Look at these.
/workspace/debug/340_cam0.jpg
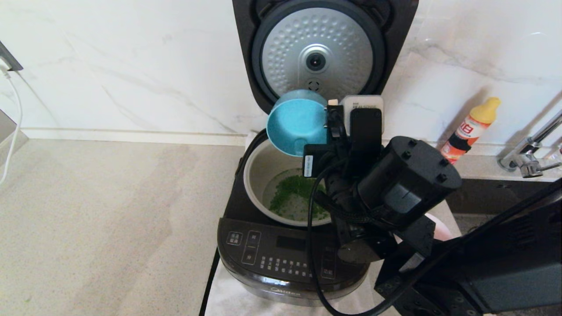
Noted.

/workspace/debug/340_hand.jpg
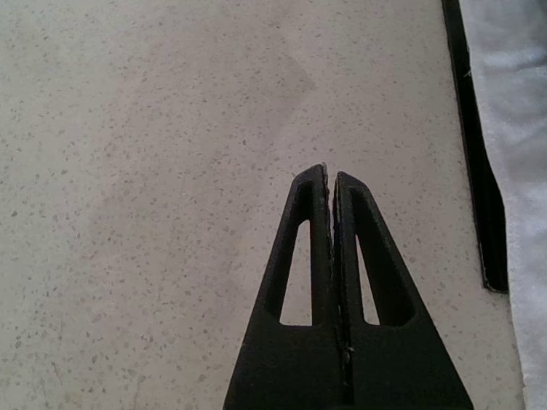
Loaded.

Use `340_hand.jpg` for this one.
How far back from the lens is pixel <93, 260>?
32.9 cm
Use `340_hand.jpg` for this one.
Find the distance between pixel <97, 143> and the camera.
37.7 cm
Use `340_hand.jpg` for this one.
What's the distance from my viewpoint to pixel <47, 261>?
32.9 cm
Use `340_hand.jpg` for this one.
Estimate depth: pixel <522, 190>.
33.4 cm
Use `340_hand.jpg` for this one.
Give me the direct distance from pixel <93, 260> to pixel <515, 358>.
28.5 cm
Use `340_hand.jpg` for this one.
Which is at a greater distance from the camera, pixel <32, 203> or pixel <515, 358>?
pixel <32, 203>
